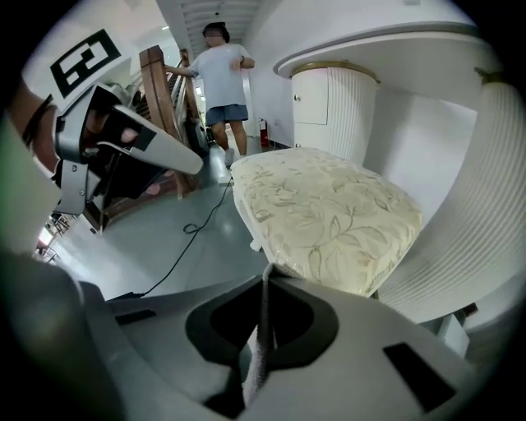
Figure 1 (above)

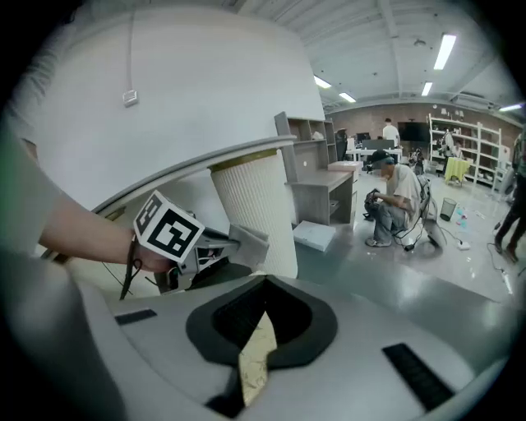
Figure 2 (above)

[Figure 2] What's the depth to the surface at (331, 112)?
Roughly 3.515m
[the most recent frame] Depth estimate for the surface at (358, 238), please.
Roughly 1.131m
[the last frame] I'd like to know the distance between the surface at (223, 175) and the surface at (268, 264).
Roughly 0.432m
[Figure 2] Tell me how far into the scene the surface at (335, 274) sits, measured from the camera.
Roughly 0.652m
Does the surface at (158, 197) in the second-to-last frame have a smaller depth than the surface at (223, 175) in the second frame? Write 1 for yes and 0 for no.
0
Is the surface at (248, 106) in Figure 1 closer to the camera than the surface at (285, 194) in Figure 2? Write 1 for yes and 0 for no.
0
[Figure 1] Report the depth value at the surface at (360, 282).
Roughly 0.088m
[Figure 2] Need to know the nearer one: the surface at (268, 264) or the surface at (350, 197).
The surface at (268, 264)
